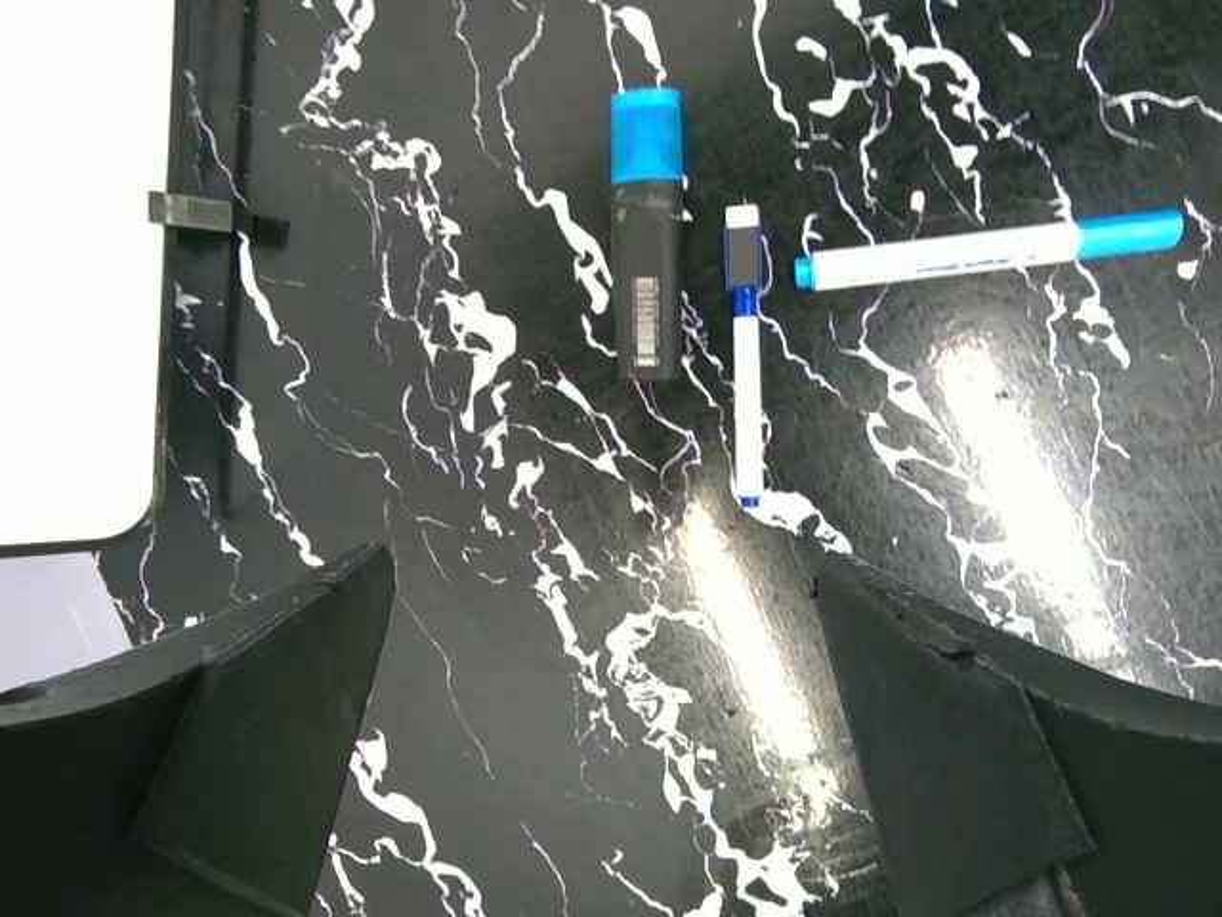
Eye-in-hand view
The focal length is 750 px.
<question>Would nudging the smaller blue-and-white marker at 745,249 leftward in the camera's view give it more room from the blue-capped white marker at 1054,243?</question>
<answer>Yes</answer>
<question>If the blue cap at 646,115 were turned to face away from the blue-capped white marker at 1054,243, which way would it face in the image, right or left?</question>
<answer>Left</answer>
